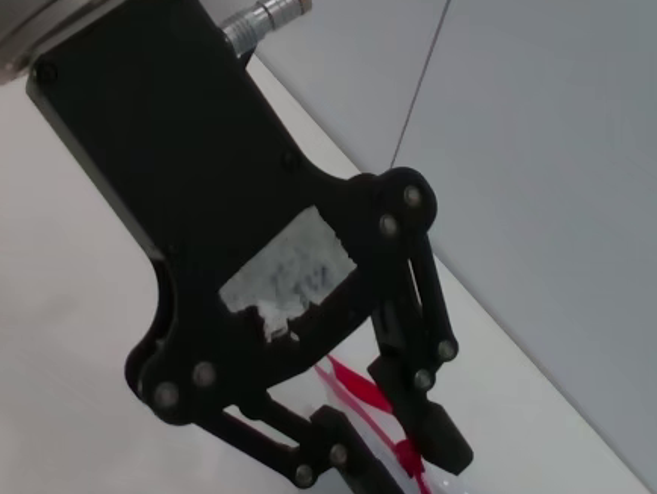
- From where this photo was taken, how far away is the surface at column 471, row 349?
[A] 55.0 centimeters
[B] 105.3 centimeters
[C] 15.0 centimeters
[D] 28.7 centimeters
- [A] 55.0 centimeters
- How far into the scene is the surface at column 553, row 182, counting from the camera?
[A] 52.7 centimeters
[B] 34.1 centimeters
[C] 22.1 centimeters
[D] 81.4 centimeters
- [A] 52.7 centimeters
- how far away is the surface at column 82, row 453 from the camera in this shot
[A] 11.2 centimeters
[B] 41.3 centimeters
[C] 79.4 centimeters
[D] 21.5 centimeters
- [B] 41.3 centimeters
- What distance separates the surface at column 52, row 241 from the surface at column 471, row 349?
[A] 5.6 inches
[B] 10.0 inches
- [B] 10.0 inches
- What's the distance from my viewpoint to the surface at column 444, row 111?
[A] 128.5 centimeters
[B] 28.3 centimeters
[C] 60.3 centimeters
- [C] 60.3 centimeters
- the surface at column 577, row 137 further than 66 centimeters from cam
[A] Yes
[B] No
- [B] No
